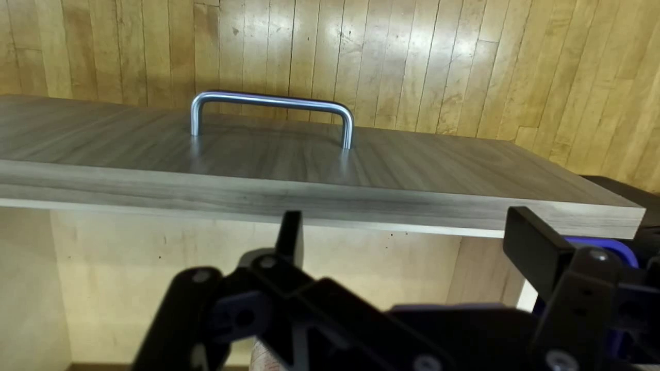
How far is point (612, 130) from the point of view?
107.6 cm

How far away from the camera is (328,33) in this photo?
921 millimetres

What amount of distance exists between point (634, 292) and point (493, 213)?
0.10 m

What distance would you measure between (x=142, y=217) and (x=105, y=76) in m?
0.78

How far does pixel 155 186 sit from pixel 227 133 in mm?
88

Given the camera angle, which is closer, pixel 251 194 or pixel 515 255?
pixel 515 255

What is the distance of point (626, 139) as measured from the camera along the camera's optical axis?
1089mm

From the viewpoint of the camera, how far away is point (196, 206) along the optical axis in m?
0.19

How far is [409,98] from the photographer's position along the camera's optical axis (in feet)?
3.26

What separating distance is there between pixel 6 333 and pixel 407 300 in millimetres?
310

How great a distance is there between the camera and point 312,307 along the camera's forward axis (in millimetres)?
87

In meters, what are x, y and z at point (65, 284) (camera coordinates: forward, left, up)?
(0.318, 0.226, -0.087)

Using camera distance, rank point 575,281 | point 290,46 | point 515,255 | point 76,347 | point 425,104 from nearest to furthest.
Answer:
point 575,281 < point 515,255 < point 76,347 < point 290,46 < point 425,104

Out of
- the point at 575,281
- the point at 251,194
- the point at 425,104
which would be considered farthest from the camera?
the point at 425,104

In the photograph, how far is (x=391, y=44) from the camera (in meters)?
0.94

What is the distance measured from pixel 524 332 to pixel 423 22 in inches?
37.97

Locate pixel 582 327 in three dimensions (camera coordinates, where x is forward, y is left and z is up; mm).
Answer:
(77, -51, -30)

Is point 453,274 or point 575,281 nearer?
point 575,281

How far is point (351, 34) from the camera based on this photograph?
927 mm

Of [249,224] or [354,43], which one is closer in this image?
[249,224]

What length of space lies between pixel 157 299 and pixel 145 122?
0.16 meters

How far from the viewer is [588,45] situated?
985mm

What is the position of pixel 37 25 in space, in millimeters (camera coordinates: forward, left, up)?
(865, 680, 358)
